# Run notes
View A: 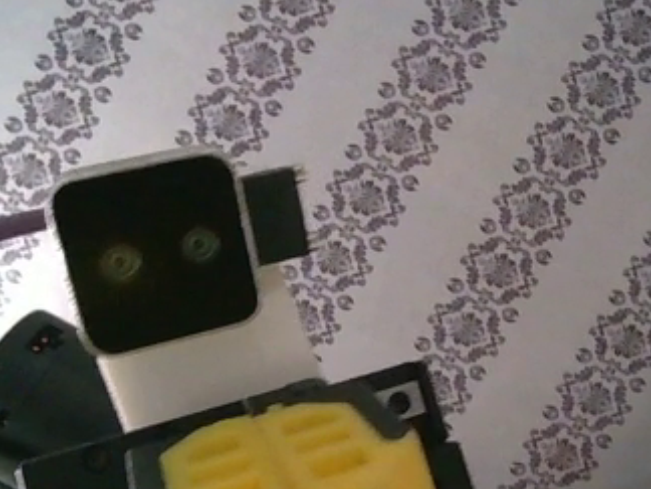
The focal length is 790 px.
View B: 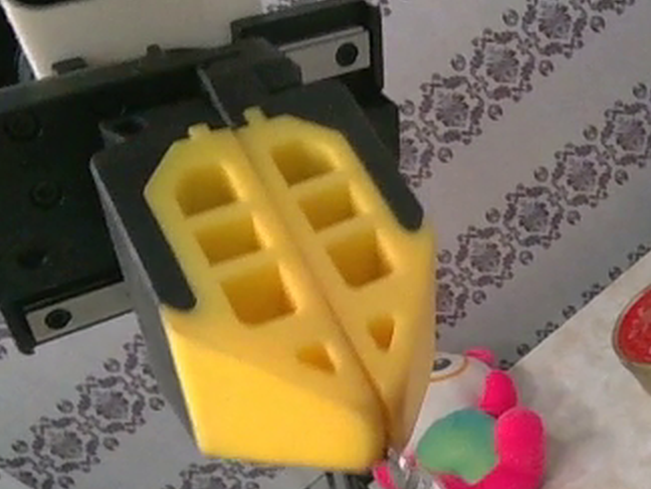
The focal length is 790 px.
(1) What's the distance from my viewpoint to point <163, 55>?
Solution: It's 0.169 m away.
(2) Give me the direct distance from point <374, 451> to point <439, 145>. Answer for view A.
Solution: They're about 0.575 m apart.
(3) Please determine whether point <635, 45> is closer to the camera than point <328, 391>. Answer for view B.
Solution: no
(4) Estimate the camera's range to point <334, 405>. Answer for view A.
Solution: Maybe 0.162 m.
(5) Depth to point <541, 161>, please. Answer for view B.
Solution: I'd estimate 0.735 m.
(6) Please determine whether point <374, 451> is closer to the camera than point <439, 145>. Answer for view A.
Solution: yes
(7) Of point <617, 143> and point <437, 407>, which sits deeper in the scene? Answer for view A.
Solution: Point <617, 143> sits farther back.
